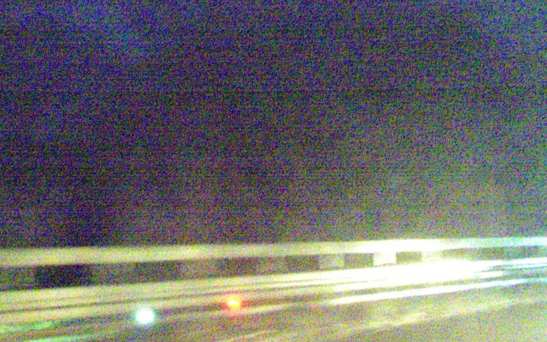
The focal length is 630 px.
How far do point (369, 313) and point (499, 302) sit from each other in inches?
121

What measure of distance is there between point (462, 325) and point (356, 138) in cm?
912

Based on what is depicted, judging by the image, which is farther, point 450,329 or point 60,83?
point 60,83

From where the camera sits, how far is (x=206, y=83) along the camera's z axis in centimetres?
1663

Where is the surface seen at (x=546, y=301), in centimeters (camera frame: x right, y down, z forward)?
(460, 222, 1217)

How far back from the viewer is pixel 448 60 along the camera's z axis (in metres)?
16.4

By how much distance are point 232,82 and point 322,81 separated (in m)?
2.73

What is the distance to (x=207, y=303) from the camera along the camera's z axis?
7815 mm

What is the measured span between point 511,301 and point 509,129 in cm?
4045

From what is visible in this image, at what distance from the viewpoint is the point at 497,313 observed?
10357 mm

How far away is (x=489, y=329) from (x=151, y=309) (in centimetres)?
458

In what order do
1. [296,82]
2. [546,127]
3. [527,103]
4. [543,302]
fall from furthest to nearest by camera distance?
1. [546,127]
2. [527,103]
3. [296,82]
4. [543,302]

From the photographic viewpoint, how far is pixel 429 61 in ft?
53.8

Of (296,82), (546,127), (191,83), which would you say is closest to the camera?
(191,83)

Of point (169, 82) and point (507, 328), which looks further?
point (169, 82)

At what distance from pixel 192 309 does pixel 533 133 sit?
42.7 metres

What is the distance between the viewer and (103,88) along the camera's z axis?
1756 cm

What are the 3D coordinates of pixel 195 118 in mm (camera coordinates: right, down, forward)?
(-2328, -1466, 18542)

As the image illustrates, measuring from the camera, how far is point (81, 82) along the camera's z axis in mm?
19195

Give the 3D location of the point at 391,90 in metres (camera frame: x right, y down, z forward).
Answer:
(2.80, -1.91, 16.99)

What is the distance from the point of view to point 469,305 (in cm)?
1070

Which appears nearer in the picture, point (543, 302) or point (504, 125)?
point (543, 302)

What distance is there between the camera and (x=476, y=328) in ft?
29.4
